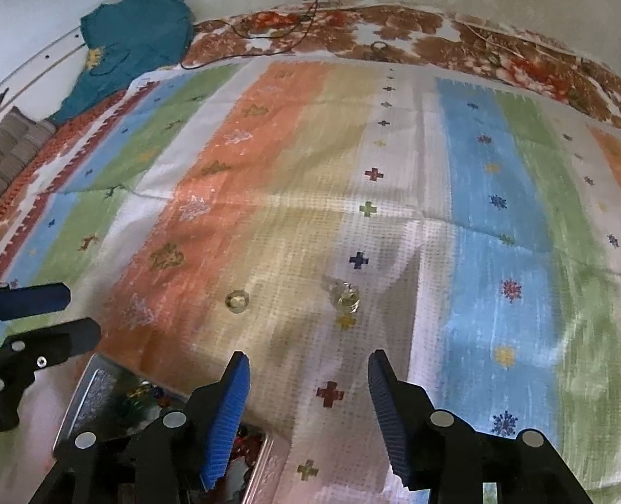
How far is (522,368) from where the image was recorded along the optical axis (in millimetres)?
197

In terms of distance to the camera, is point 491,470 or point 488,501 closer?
point 491,470

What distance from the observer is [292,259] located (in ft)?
0.919

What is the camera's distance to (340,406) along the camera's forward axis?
0.200 meters

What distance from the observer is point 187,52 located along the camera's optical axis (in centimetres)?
69.2

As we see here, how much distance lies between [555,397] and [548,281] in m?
0.111

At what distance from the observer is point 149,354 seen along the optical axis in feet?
0.782

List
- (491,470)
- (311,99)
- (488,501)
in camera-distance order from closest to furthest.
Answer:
1. (491,470)
2. (488,501)
3. (311,99)

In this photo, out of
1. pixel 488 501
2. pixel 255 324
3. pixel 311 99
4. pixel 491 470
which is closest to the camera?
pixel 491 470

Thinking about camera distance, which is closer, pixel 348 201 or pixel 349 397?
pixel 349 397

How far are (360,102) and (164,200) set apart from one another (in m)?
0.311

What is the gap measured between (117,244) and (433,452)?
0.363m

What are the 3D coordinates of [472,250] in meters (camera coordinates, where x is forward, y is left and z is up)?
(0.261, -0.148, 0.005)

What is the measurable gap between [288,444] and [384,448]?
0.066 metres

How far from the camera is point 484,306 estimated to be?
9.09 inches

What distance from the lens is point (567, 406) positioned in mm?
170

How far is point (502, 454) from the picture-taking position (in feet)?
0.192

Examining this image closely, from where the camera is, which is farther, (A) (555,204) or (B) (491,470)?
(A) (555,204)

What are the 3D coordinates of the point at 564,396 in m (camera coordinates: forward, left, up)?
(0.175, -0.212, -0.113)

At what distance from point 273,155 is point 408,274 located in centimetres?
22.0

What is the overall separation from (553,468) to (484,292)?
212 millimetres

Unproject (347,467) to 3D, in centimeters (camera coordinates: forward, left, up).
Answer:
(16.7, -2.4, -13.9)

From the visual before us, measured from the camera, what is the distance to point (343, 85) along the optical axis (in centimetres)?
47.2
